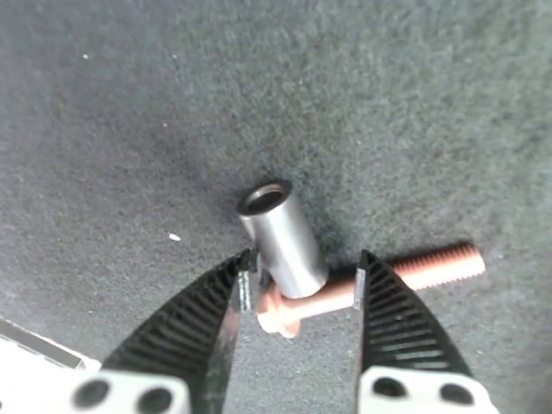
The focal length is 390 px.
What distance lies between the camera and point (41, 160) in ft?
0.444

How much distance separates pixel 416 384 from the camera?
0.078m

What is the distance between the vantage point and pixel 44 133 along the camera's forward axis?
129mm

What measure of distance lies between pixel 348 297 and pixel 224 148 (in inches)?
2.74

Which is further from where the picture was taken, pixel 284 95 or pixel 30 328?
pixel 30 328

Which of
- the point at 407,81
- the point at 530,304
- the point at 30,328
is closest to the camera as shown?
the point at 407,81

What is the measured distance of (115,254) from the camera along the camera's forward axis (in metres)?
0.158

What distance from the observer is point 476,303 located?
14.6cm

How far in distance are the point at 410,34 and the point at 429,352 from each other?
0.247 feet

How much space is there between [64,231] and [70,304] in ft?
0.156

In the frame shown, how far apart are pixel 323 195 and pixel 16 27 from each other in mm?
102

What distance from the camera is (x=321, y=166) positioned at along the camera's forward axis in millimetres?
121

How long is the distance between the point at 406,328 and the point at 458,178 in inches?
1.99

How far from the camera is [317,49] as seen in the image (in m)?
0.103

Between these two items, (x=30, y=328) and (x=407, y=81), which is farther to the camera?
(x=30, y=328)

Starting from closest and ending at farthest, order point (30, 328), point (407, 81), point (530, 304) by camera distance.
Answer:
point (407, 81) → point (530, 304) → point (30, 328)

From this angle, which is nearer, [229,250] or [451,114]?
[451,114]

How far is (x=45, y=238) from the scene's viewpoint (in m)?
0.160

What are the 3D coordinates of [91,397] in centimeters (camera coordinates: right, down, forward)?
(-3.5, 3.8, 7.5)

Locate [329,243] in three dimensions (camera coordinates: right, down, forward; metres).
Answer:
(0.020, 0.015, 0.139)

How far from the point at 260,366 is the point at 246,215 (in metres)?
0.103

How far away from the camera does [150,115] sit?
11.9cm

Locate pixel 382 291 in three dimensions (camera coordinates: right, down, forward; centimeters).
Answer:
(3.0, 2.4, 10.6)
